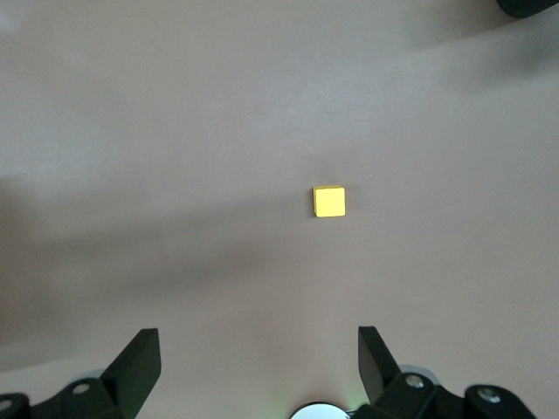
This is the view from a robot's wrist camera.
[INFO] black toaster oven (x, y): Not in frame.
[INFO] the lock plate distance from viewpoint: Not in this picture.
